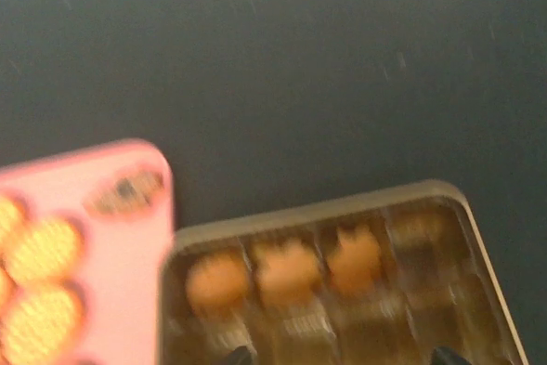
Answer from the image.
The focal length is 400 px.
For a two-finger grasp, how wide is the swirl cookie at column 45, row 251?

2.1 inches

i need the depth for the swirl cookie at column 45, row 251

10.8 inches

